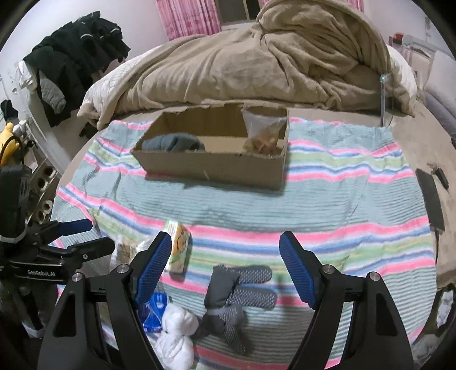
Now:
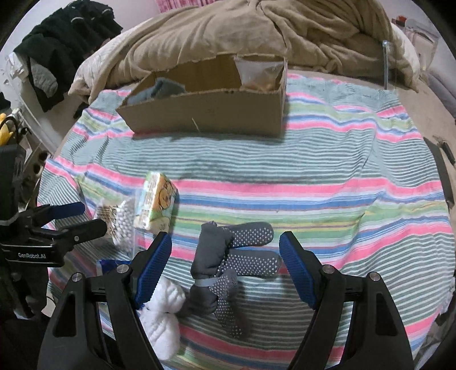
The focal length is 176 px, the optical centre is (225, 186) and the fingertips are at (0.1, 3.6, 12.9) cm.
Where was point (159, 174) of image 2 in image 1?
[177, 224]
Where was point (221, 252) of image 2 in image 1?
[229, 288]
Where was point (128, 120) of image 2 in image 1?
[142, 162]
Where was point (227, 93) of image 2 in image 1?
[236, 156]
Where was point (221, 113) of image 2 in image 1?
[229, 169]
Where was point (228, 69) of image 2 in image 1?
[235, 118]
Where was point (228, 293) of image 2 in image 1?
[234, 320]
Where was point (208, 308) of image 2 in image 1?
[218, 332]
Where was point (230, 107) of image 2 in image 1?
[238, 166]
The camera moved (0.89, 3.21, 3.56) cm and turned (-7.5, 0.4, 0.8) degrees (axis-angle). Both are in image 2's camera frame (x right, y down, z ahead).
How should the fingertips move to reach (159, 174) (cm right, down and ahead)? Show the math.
In image 1: (177, 224)
Lens distortion: too large to triangulate
Depth by eye ≈ 17.5 cm
Right of the camera ≈ -6.9 cm
Down from the camera ≈ -1.2 cm
Offset = (right, down, depth) - fingertips = (-6.9, -1.2, 17.5) - (0.1, 3.6, 12.9) = (-7.0, -4.8, 4.6) cm
Between the fingers? no
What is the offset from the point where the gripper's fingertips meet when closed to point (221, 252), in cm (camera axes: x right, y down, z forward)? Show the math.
In image 1: (229, 288)
Lens distortion: too large to triangulate
Depth by eye ≈ 15.0 cm
Right of the camera ≈ -0.4 cm
Down from the camera ≈ 5.9 cm
Offset = (right, down, depth) - fingertips = (-0.4, 5.9, 15.0) - (0.1, 3.6, 12.9) = (-0.5, 2.3, 2.1) cm
Between the fingers? no
